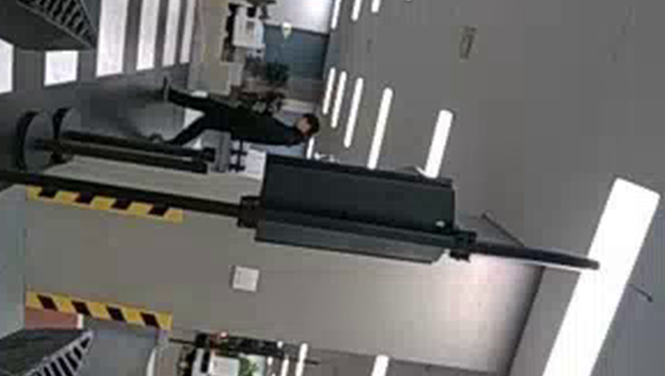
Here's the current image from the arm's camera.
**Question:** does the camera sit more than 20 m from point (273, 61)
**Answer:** Nope.

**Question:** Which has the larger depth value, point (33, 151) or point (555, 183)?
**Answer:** Point (555, 183).

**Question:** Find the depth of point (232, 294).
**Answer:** Approx. 2.57 m.

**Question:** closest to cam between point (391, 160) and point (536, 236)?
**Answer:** Point (536, 236).

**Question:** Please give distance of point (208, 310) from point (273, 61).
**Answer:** Approx. 8.02 m.

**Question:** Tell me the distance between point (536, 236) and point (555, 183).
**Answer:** Approx. 0.30 m.

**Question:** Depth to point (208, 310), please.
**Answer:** Approx. 2.57 m.

